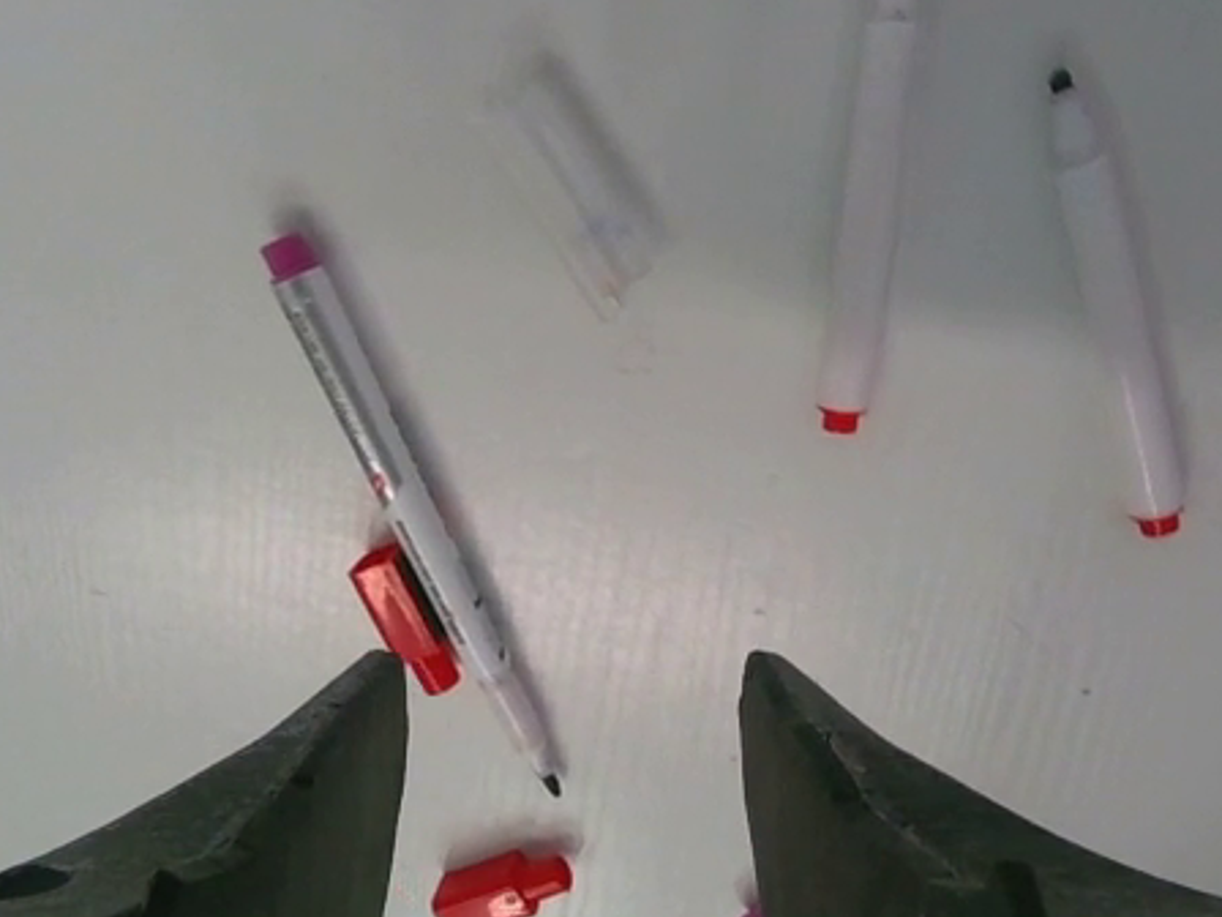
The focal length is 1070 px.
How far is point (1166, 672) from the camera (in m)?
0.218
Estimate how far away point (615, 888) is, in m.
0.261
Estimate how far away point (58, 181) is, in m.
0.214
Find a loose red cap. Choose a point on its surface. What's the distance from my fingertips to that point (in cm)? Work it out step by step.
Where the fingertips would meet: pixel (570, 664), depth ≈ 14.9 cm
Loose red cap: pixel (503, 891), depth ≈ 25.5 cm
Forward = object depth - fingertip depth = 25.5 - 14.9 = 10.6 cm
Right of the fingertips ≈ -1.7 cm
Down from the fingertips ≈ 6.6 cm
Total distance = √(forward² + right² + down²) = √(10.6² + (-1.7)² + 6.6²) = 12.6 cm
